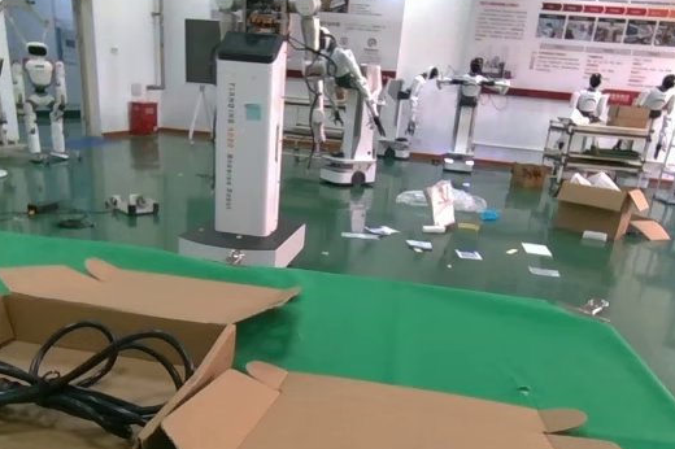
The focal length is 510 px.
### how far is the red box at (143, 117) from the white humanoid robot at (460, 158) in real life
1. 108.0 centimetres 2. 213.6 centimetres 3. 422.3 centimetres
3

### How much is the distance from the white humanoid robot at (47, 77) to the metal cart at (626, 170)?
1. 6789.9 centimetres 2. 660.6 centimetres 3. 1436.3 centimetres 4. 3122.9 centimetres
2

